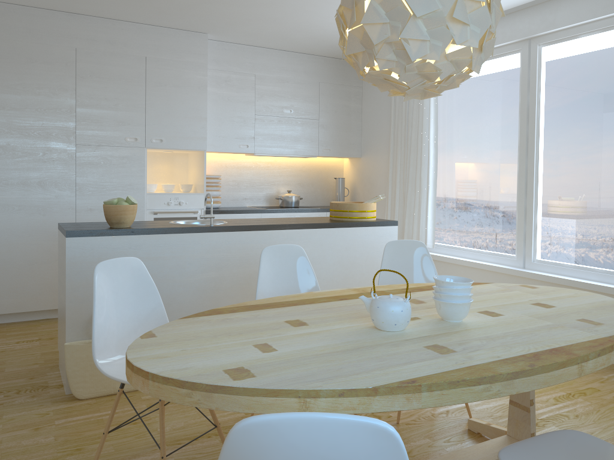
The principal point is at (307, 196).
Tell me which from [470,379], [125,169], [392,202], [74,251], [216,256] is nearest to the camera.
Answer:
[470,379]

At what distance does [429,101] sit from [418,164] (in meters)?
0.64

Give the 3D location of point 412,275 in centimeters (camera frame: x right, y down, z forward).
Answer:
(64, 48, 323)

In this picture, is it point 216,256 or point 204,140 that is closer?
point 216,256

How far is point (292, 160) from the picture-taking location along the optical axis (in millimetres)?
6413

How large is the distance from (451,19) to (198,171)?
398 centimetres

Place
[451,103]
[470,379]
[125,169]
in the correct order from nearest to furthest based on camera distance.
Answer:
[470,379] → [125,169] → [451,103]

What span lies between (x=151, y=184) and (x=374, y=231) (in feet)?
7.92

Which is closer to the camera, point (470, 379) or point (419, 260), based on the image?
point (470, 379)

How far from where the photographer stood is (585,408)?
2977mm

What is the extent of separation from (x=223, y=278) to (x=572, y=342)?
2256 millimetres

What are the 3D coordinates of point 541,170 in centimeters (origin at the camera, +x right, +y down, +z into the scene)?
(192, -21, 435)

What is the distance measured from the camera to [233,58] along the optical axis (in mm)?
5599

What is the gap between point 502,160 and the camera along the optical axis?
4689 millimetres

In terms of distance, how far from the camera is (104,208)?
3272 mm

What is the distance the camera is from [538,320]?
6.73 feet

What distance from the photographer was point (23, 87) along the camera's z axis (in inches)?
177

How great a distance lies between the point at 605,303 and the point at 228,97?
4168 mm

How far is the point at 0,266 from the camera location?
175 inches

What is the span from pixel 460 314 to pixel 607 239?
2.49 m

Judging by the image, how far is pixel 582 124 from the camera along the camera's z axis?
4031 mm

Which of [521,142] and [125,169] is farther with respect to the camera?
[125,169]

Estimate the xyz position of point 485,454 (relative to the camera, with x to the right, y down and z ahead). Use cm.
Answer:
(76, 110, 226)
